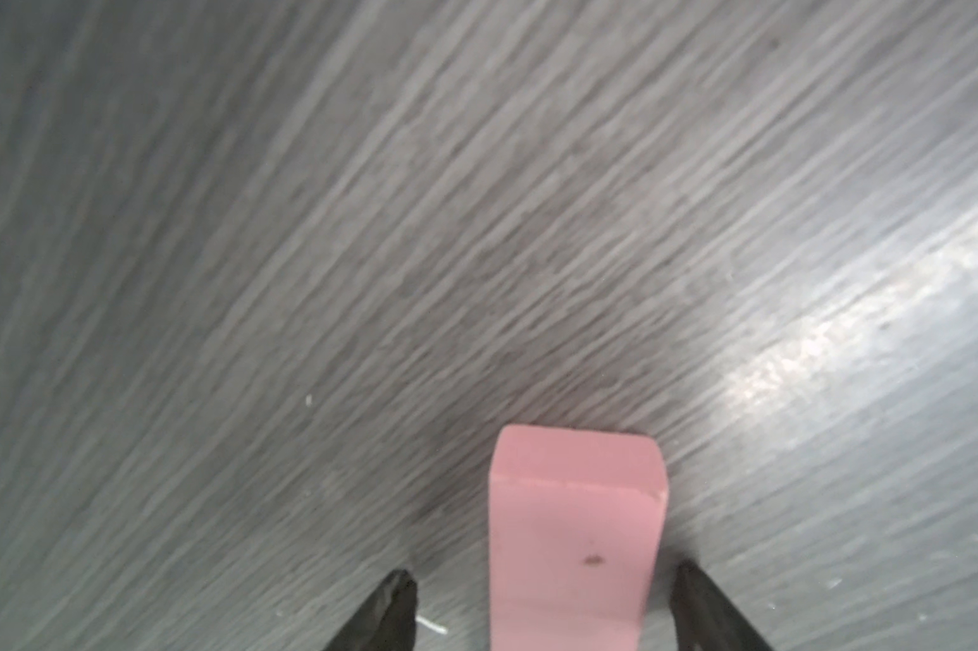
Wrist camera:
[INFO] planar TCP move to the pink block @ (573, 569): 1 cm right; 3 cm up
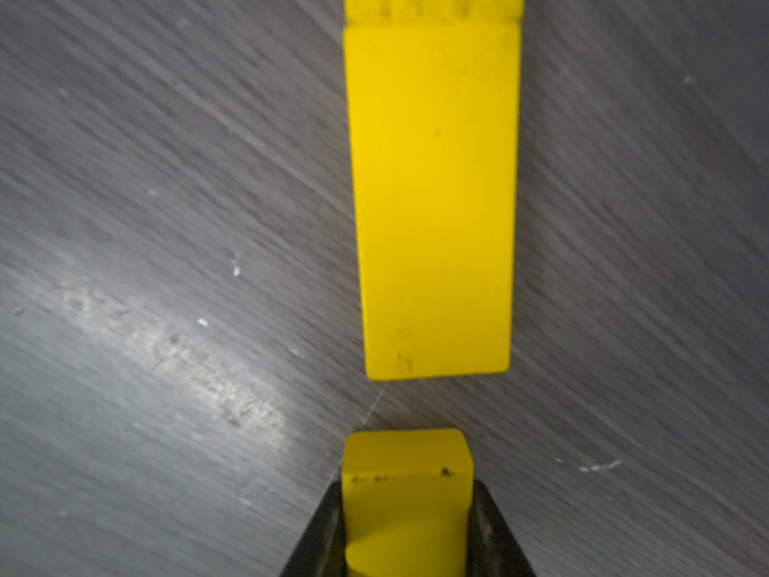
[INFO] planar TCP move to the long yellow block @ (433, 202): 0 cm right; 7 cm up
